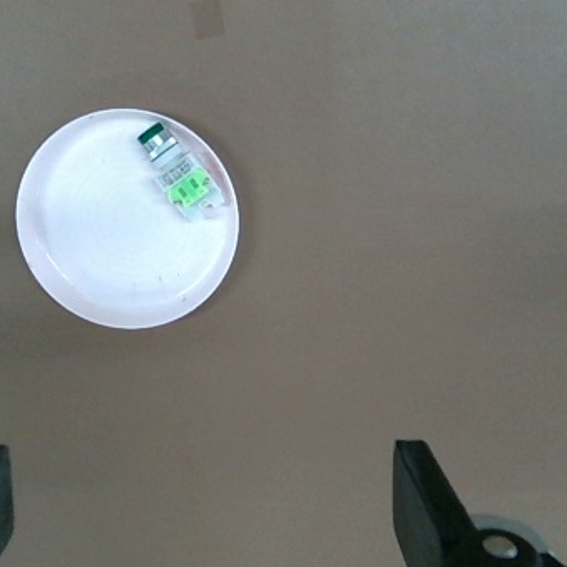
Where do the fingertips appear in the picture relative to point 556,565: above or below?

above

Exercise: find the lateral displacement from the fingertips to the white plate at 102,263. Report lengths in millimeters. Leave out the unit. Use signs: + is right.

-116

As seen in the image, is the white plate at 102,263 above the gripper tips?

yes

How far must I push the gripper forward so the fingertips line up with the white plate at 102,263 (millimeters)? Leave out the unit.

397

